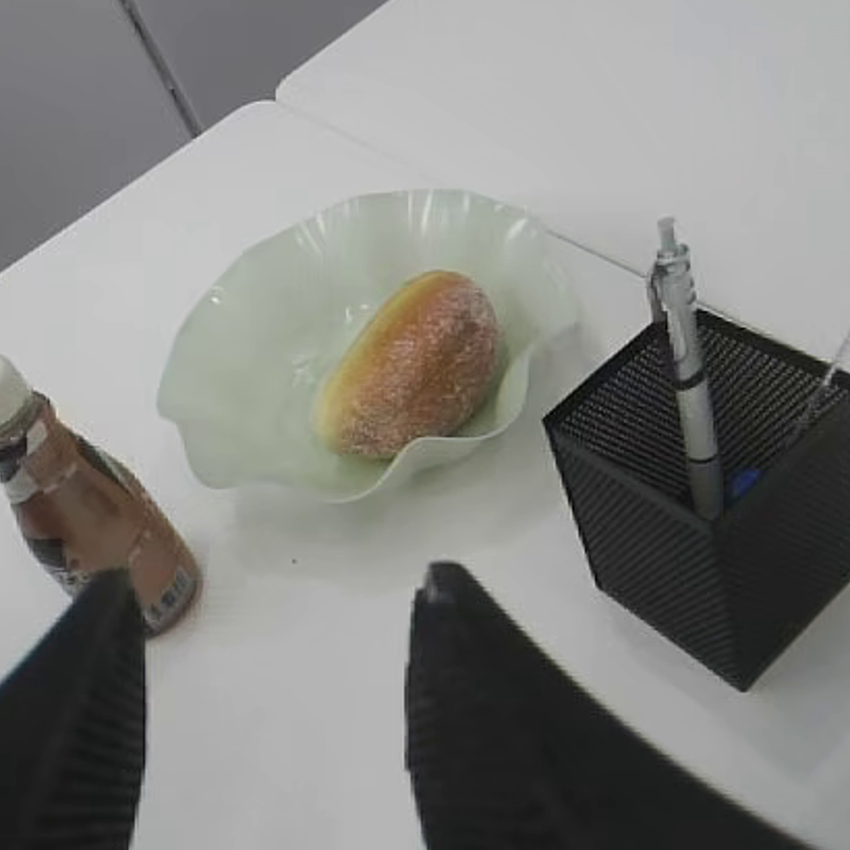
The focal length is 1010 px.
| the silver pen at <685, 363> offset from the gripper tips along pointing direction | 9 inches. |
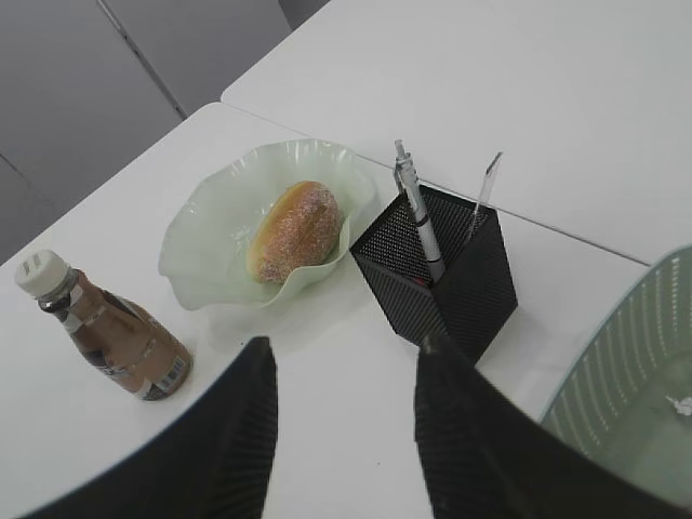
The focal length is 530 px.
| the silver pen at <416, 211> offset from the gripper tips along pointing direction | 10 inches. |
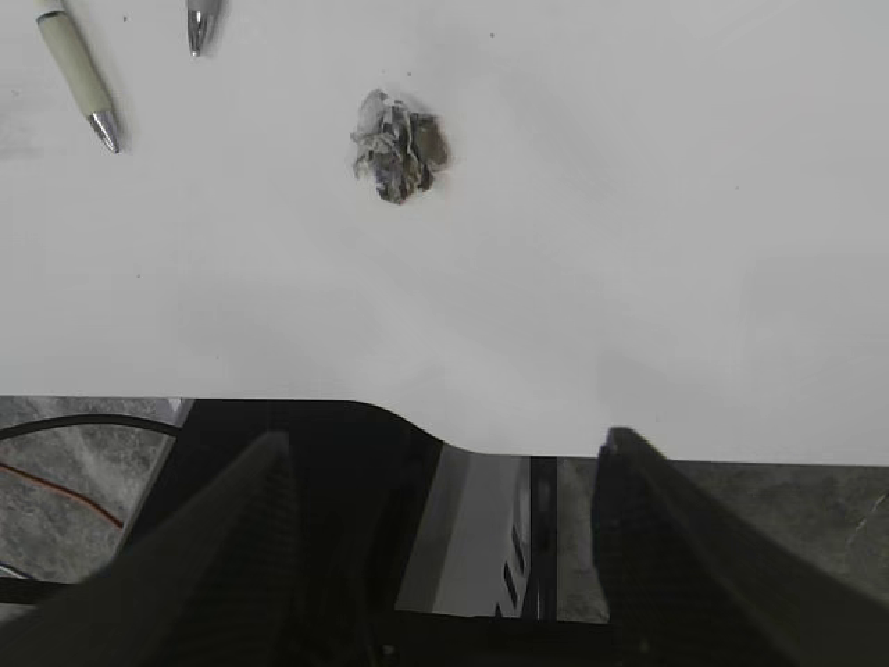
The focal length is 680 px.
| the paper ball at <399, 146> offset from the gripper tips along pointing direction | 6 inches. |
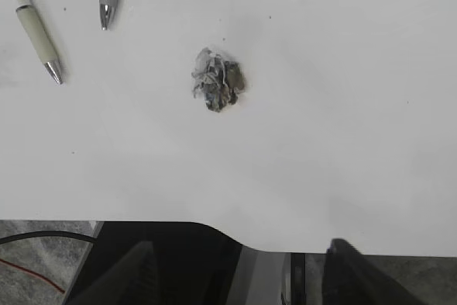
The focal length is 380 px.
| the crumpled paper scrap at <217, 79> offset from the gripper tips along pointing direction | 6 inches. |
